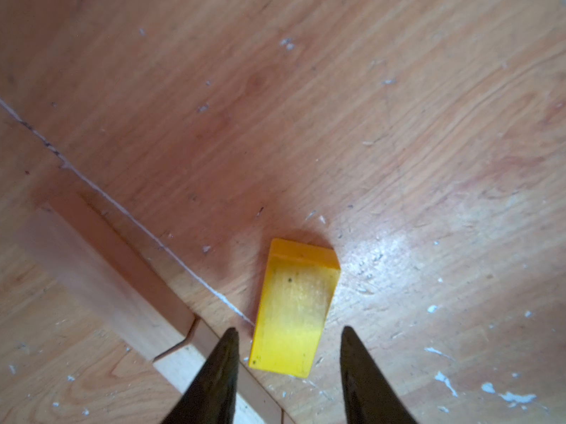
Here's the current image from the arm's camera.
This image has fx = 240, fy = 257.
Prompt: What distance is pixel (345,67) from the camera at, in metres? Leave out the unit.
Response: 0.081

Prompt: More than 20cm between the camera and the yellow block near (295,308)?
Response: no

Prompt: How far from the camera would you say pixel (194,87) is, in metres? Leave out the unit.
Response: 0.086

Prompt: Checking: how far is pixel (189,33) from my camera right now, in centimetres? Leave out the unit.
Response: 8.0

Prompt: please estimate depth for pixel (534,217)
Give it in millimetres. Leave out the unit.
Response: 97

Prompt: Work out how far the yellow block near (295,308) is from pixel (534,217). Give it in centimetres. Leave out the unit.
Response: 10.7

